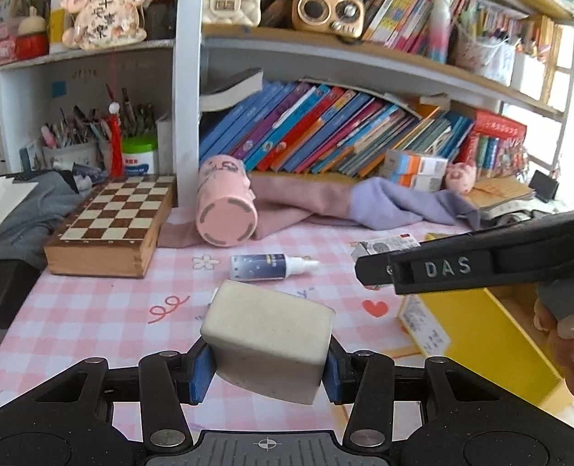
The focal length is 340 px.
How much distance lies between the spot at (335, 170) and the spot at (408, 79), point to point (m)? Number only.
0.33

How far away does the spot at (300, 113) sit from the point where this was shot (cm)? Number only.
65

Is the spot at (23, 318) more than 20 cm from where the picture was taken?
yep

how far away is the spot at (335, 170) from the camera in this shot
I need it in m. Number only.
0.73

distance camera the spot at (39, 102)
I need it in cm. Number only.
63

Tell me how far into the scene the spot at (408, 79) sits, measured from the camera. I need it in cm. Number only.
77

